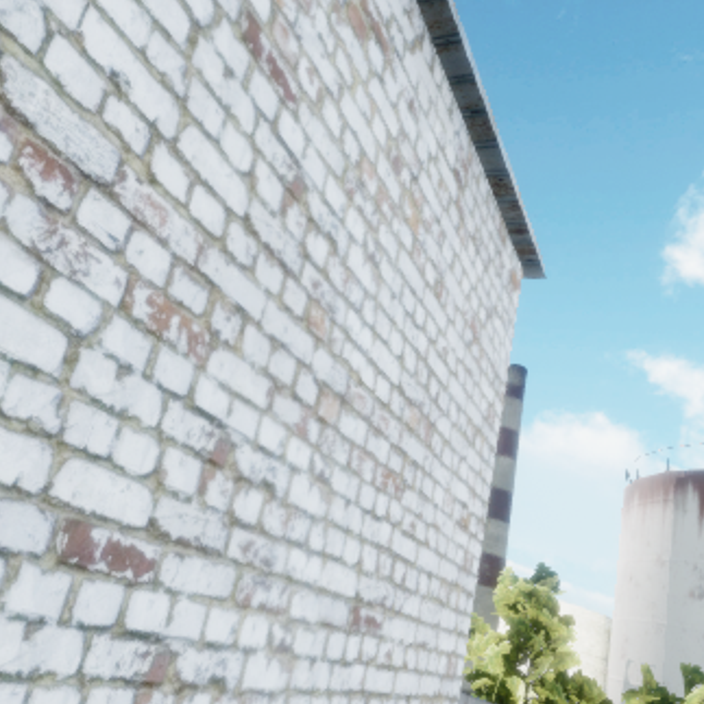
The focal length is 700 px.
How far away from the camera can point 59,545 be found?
3.24 m

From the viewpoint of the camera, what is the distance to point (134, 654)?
3807 mm

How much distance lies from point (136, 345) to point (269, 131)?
1902mm

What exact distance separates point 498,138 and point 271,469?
573 centimetres

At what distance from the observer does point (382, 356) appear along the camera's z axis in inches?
265

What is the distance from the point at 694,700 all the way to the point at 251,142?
2755 centimetres

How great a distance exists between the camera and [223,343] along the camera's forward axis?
4355 millimetres

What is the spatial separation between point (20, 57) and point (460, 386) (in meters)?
7.05

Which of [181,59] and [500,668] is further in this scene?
[500,668]

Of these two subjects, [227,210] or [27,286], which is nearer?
[27,286]

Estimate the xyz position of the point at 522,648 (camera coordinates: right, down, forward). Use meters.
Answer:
(5.94, 10.78, 28.00)

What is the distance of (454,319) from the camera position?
866cm

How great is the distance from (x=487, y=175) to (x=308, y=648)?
637cm

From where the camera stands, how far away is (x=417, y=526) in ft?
25.9

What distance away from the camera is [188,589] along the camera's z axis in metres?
4.22

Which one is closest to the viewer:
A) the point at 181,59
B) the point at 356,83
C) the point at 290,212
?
the point at 181,59

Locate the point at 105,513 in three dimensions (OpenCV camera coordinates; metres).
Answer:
(-1.28, 0.83, 3.51)

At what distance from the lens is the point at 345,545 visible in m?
6.25

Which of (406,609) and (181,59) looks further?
(406,609)

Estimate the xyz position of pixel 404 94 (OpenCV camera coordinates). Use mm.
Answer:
(477, -2513, 6805)

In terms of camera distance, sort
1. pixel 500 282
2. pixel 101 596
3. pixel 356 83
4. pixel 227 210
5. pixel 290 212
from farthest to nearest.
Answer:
pixel 500 282
pixel 356 83
pixel 290 212
pixel 227 210
pixel 101 596

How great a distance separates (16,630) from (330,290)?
11.2 feet

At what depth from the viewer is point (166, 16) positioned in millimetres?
3624
